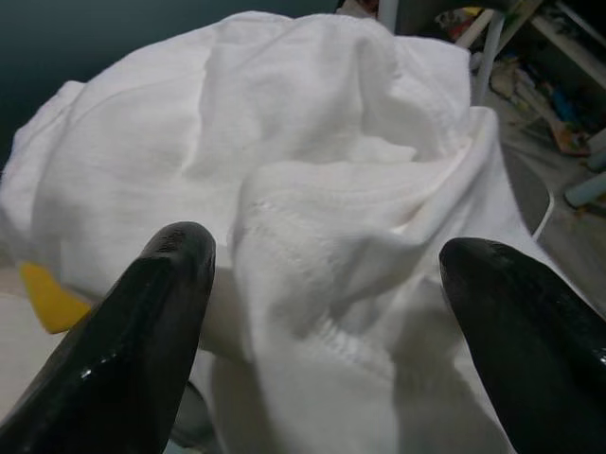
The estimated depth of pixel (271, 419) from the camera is 9.5 cm.
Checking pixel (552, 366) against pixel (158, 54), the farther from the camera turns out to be pixel (158, 54).
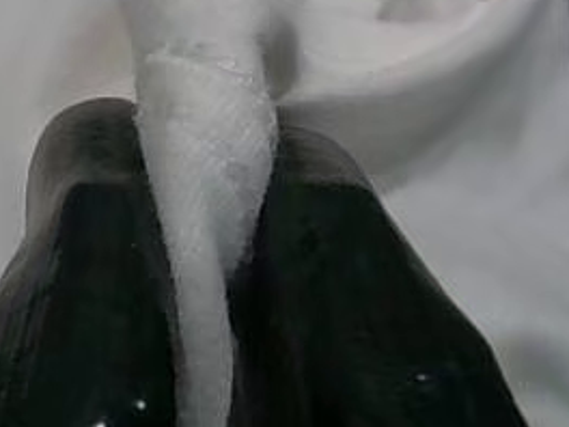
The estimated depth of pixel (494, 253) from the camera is 13.5 cm.
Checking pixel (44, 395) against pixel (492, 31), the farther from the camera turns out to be pixel (492, 31).
